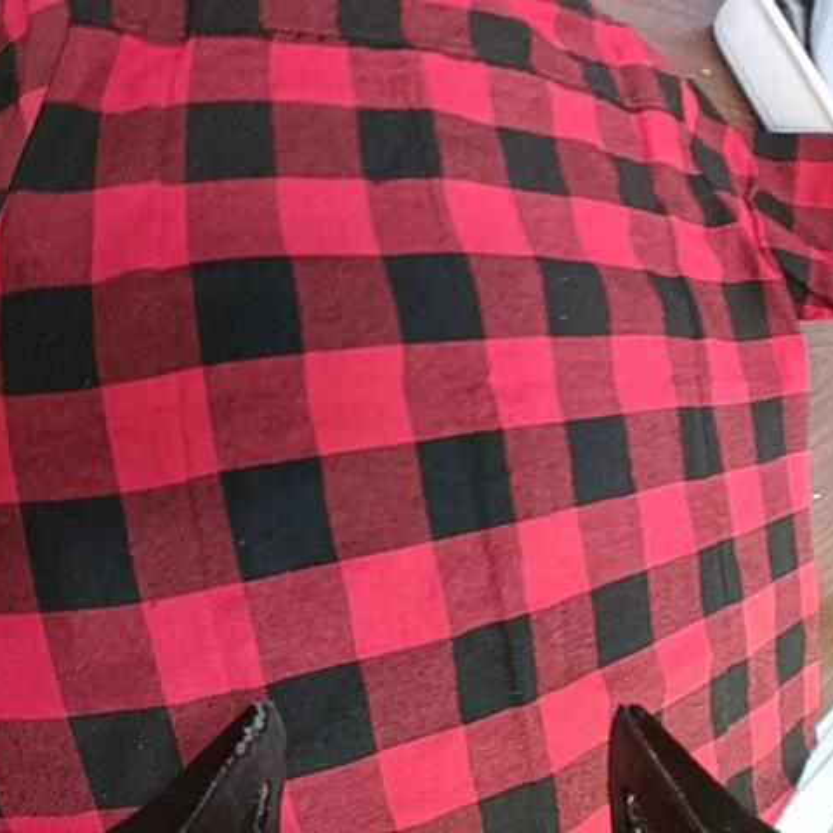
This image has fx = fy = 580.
- Calculate the tool-frame translation, excluding approach, that aligns the gripper with the flannel.
- 38 mm to the left and 22 mm up.
- How far forward until the jaws are level with the flannel?
- Roughly 154 mm.
